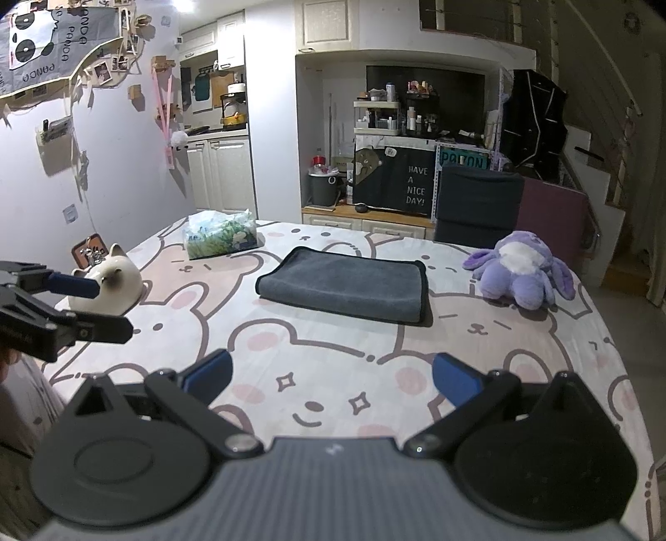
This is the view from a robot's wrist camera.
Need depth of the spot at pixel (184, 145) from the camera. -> 117.1 cm
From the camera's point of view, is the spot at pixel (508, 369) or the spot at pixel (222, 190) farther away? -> The spot at pixel (222, 190)
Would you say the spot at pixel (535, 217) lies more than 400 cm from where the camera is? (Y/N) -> N
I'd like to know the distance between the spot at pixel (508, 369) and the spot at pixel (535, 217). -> 168.7 cm
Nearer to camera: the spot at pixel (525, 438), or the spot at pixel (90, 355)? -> The spot at pixel (525, 438)
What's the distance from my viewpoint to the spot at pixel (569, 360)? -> 39.1 cm
